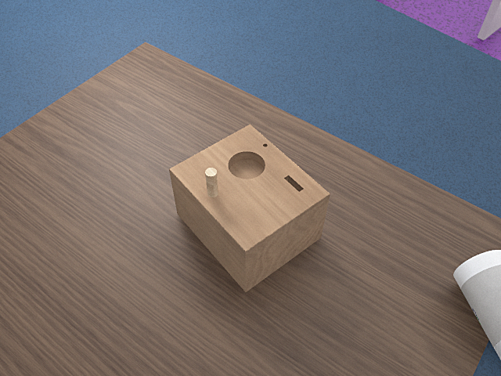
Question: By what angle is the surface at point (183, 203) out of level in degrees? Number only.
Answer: 90

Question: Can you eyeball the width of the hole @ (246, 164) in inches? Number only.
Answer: 1.4

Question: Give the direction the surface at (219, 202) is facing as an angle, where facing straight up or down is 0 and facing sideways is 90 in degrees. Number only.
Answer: 0

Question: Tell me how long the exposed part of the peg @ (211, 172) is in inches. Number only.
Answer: 1.2

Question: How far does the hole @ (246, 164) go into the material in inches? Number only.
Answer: 0.5

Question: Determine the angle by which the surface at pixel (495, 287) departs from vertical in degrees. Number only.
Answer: 60

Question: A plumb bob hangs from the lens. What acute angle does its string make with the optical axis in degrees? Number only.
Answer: 39

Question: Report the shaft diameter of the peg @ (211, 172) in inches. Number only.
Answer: 0.4

